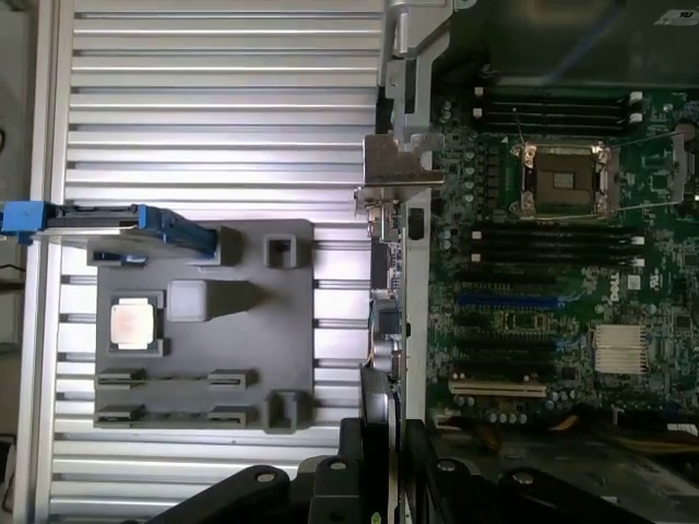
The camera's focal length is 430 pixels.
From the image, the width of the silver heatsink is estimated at 46 millimeters.
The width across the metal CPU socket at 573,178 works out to 86 millimeters.
